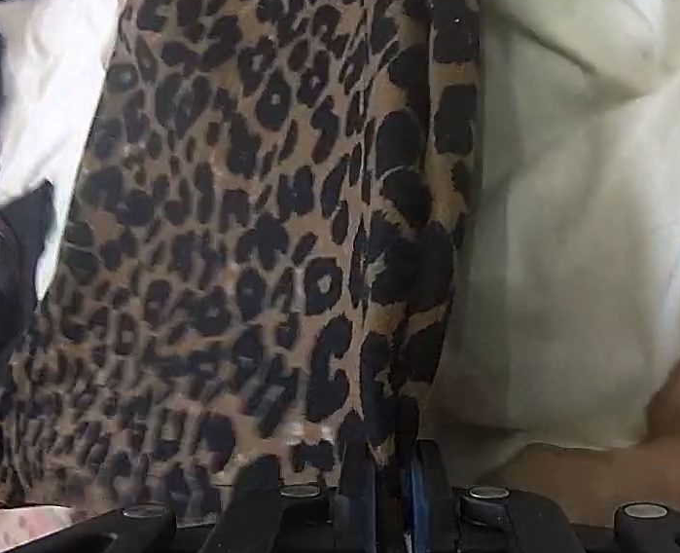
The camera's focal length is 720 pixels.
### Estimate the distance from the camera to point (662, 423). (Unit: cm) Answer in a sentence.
Point (662, 423) has a depth from the camera of 16.0 cm.

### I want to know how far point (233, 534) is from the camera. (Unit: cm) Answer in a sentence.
Point (233, 534) sits 8.5 cm from the camera.

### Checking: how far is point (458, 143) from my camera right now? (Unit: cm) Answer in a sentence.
Point (458, 143) is at a depth of 16.8 cm.

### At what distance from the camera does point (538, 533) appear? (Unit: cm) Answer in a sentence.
The picture puts point (538, 533) at a depth of 8.3 cm.

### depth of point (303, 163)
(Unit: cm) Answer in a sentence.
The distance from the camera to point (303, 163) is 26.6 cm.

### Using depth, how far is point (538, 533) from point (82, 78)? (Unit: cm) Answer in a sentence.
A string stretched from point (538, 533) to point (82, 78) would measure 57.4 cm.

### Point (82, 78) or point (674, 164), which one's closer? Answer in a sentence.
In the comparison between point (674, 164) and point (82, 78), the closer to the camera is point (674, 164).

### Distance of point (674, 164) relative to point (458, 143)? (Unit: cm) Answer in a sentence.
A string stretched from point (458, 143) to point (674, 164) would measure 5.4 cm.

